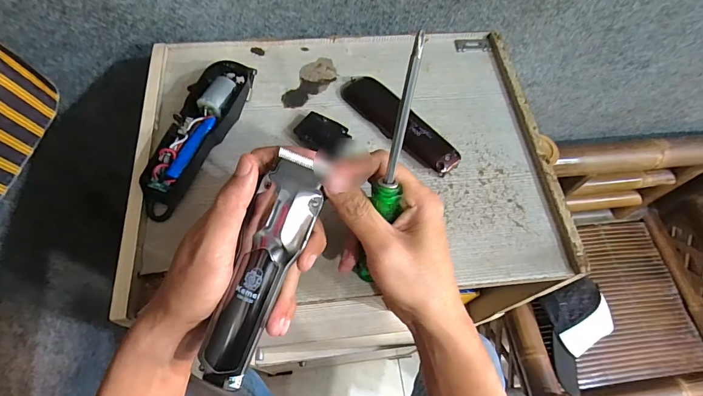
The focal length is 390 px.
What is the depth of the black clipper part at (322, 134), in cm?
38.8
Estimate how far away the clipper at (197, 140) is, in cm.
37.3
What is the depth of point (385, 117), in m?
0.393
